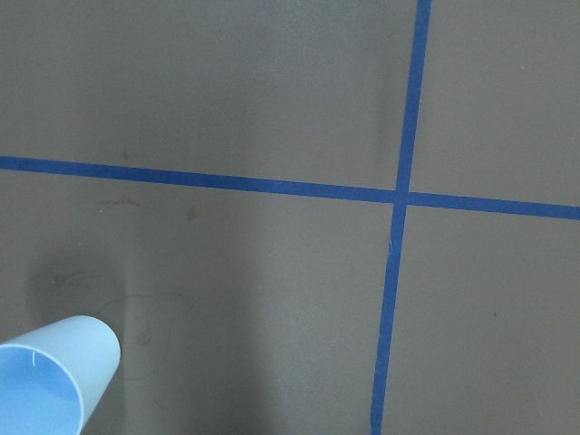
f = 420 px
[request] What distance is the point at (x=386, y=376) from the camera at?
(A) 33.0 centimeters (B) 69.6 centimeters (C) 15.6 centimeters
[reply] A
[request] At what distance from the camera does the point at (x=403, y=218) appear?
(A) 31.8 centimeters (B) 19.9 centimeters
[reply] A
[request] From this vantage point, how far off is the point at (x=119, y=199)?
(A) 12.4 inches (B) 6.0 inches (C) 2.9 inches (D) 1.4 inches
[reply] A
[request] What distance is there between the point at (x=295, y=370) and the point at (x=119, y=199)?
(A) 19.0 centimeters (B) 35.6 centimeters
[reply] A
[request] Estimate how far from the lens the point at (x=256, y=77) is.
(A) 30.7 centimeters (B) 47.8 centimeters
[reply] A
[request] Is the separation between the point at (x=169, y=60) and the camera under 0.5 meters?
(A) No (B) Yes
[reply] B
